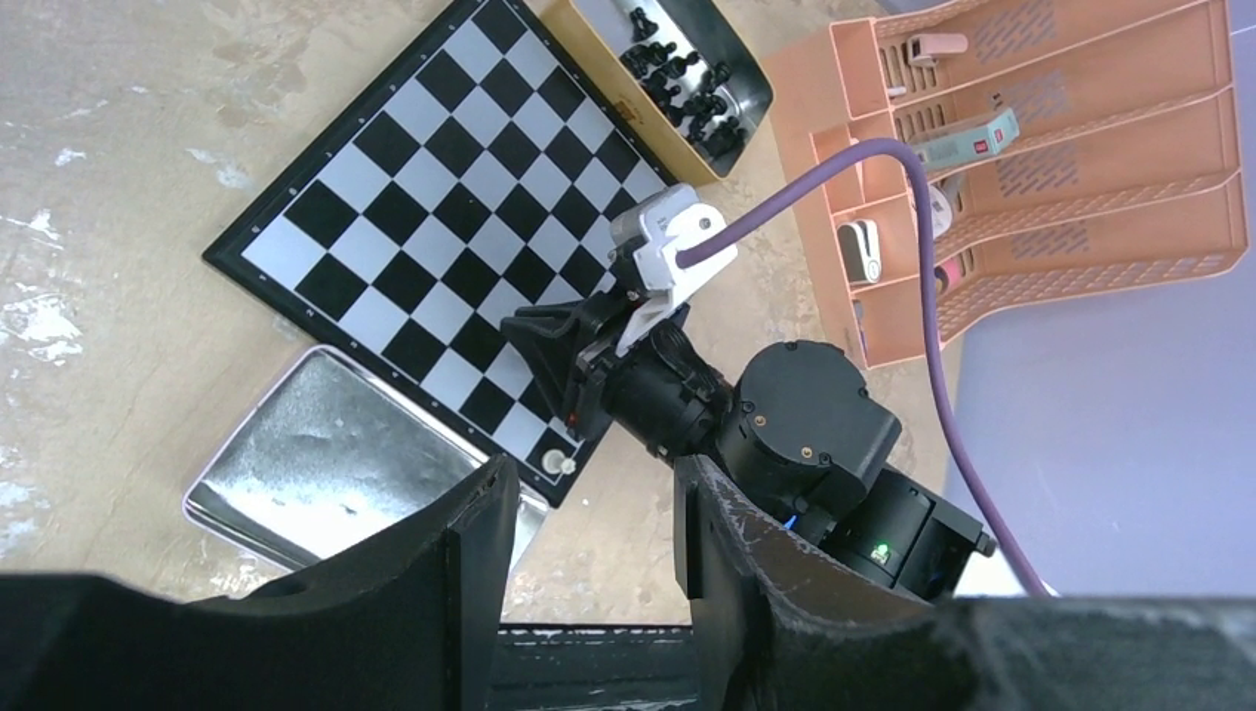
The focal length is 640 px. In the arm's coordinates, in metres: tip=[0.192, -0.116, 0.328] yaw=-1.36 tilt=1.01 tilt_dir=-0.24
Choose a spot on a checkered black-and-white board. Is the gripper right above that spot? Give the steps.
Checkered black-and-white board: pixel (430, 225)
Where the gripper would land: (344, 415)
Gap right in the image ≈ 0.047 m
Gap up in the image ≈ 0.125 m
Image right, in the arm's axes = (cos(yaw), sin(yaw)) = (cos(-1.36), sin(-1.36)) = (0.209, -0.978)
Image up, in the arm's axes = (-sin(yaw), cos(yaw)) = (0.978, 0.209)
Move = gap right × image right + gap up × image up = 0.047 × (0.209, -0.978) + 0.125 × (0.978, 0.209) = (0.132, -0.020) m
New position = tip + move = (0.192, -0.116) + (0.132, -0.020) = (0.324, -0.136) m
Length of the move = √(0.132² + (-0.020)²) = 0.134 m
Lined up (within 0.02 m)? 0.134 ≥ 0.02, so no
